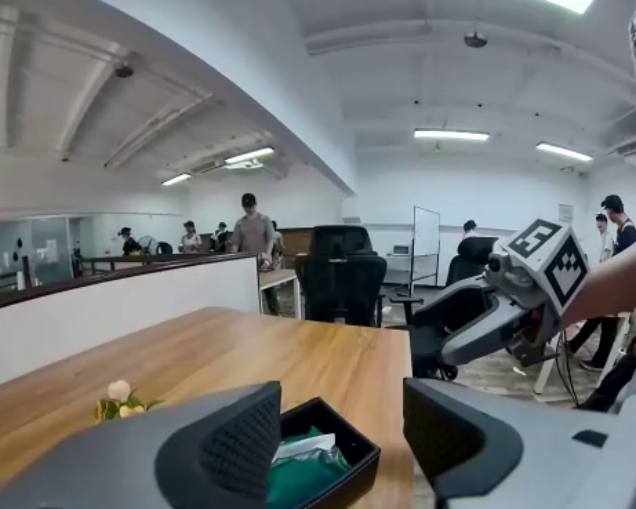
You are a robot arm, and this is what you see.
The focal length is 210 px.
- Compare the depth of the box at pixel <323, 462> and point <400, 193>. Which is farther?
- Point <400, 193>.
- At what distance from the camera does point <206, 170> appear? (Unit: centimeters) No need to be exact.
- Roughly 478 cm.
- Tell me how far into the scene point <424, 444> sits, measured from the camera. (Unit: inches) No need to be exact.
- The camera is 2 in from point <424, 444>.
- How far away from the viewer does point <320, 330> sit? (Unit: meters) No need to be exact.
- Around 0.75 m.
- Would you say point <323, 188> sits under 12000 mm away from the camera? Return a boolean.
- true
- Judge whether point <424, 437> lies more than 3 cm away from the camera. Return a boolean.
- true
